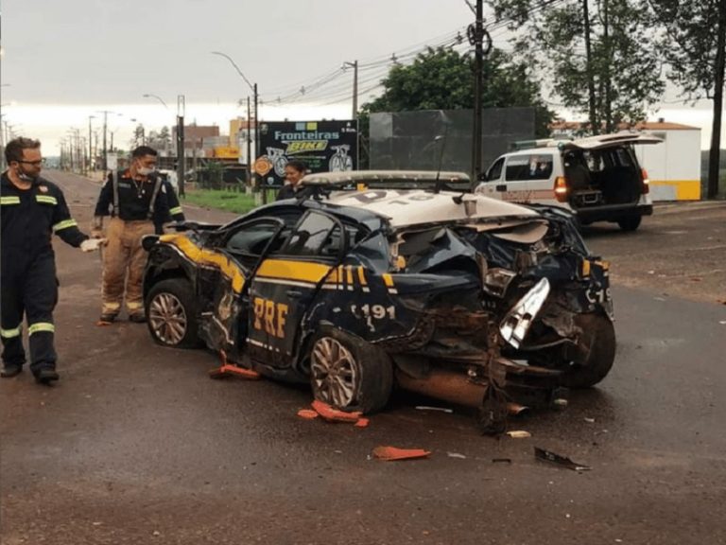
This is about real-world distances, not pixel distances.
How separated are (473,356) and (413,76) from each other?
135 ft

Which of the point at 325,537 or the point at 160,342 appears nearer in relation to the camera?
the point at 325,537

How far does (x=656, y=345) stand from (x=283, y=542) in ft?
17.4

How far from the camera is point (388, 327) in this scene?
5.16m

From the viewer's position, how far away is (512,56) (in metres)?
30.2

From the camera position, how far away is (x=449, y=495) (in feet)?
13.8

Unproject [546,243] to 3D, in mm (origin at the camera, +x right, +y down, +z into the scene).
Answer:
(1338, -210, 5953)

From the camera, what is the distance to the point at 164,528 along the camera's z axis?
377cm

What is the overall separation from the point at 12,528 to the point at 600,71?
26150 millimetres

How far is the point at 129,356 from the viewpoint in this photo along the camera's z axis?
7.34 metres

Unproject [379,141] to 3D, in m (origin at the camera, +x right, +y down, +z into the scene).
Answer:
(0.62, -4.89, 30.56)

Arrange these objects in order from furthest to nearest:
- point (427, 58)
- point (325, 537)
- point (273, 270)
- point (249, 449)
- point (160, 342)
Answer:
point (427, 58) > point (160, 342) > point (273, 270) > point (249, 449) > point (325, 537)

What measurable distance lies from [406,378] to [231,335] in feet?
5.52

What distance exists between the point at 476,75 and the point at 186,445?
63.1ft

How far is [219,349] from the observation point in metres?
6.69

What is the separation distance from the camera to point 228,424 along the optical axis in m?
5.38

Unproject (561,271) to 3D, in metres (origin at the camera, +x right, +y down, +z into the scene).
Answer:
(1.41, -0.01, 5.80)

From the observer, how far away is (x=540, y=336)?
5836 millimetres

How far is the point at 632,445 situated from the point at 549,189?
11270mm

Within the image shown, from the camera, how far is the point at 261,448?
489 centimetres

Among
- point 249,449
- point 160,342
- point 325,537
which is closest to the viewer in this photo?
point 325,537

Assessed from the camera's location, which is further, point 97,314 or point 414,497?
point 97,314

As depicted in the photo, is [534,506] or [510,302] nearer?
[534,506]
